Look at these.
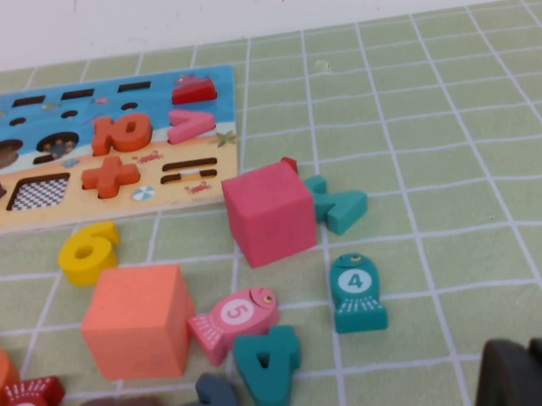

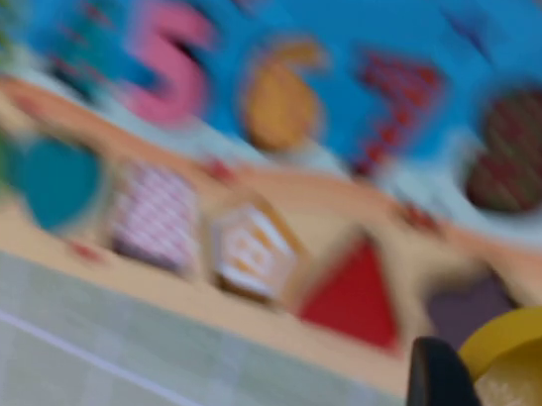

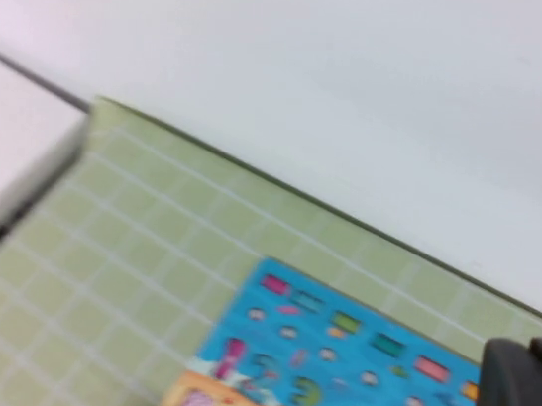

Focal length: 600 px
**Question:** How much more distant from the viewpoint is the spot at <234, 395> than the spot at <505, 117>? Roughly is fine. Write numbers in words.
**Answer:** ten centimetres

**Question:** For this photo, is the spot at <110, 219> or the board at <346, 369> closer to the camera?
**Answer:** the board at <346, 369>

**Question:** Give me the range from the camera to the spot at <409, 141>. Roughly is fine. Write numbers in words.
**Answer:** forty-three centimetres

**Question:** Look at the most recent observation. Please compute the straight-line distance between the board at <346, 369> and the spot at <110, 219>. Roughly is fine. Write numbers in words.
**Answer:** twenty-five centimetres

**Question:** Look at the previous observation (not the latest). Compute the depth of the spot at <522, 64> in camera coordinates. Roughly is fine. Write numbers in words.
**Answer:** nineteen centimetres

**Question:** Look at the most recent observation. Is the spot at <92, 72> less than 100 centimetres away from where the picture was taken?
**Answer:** yes

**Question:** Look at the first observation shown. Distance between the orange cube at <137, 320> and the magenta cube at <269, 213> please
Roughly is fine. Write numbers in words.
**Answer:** eight centimetres

